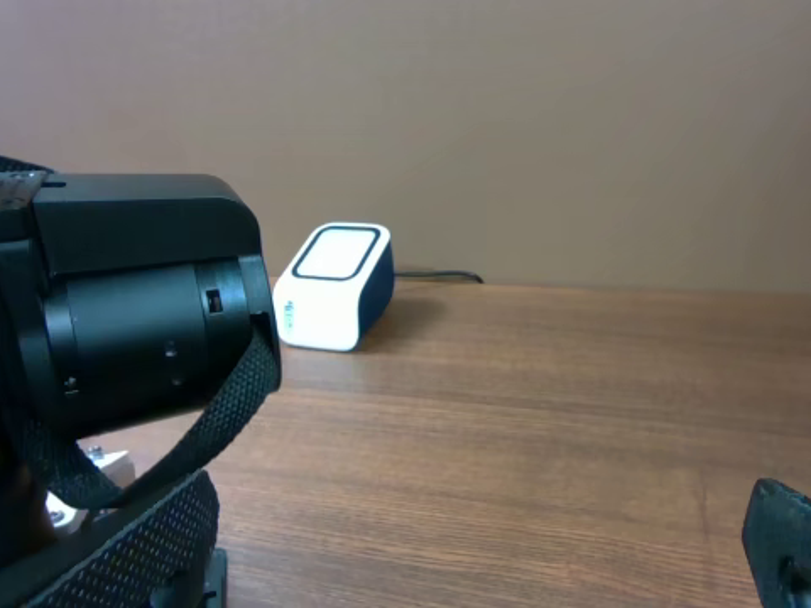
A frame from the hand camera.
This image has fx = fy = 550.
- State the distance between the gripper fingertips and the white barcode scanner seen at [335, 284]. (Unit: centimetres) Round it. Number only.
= 43
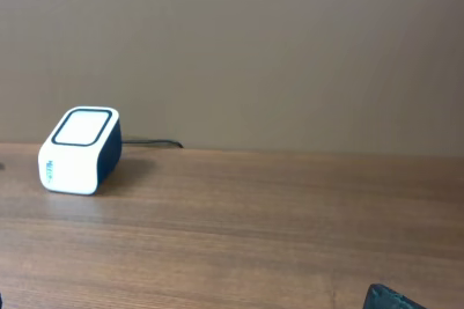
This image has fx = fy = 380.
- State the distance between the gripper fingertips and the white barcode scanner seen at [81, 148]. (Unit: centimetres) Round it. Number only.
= 43
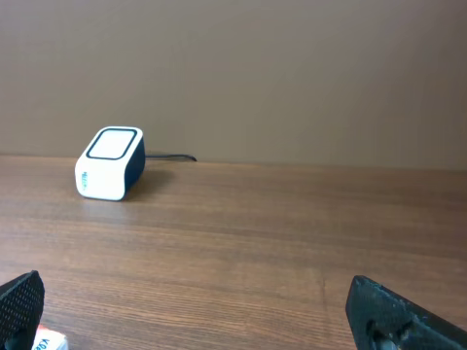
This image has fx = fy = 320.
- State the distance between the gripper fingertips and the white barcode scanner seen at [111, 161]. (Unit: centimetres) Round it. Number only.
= 43
